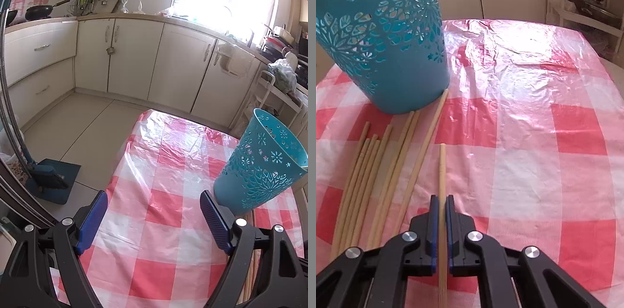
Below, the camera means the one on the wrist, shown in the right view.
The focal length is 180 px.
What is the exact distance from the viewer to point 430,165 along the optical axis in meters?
0.149

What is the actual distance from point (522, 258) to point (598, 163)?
0.120m

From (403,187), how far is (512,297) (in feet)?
0.397

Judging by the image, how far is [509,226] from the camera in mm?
120

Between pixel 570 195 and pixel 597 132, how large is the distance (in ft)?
0.247

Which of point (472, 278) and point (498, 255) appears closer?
point (498, 255)

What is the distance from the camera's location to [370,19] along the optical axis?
0.270 feet

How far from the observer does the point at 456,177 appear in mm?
142

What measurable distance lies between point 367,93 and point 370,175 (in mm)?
83

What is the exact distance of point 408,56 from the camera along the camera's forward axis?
0.412 ft

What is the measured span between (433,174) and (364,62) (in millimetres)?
109

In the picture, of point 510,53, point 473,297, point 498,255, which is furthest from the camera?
point 510,53

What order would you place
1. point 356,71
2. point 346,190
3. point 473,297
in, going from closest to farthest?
point 473,297 < point 356,71 < point 346,190

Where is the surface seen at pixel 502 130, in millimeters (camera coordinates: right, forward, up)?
(29, 159, 21)

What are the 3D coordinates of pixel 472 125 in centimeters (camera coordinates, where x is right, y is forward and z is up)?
(0.2, 16.5, 2.6)

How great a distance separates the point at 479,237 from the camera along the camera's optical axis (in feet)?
0.260

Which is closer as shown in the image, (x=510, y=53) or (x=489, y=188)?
(x=489, y=188)

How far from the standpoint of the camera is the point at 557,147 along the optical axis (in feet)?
0.481

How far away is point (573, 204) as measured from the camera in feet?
0.398

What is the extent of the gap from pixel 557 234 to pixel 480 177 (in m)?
0.075

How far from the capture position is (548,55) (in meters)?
0.210

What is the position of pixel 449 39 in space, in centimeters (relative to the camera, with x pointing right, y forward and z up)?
(-2.6, 25.0, 18.5)

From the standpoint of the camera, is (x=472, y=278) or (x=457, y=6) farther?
(x=457, y=6)
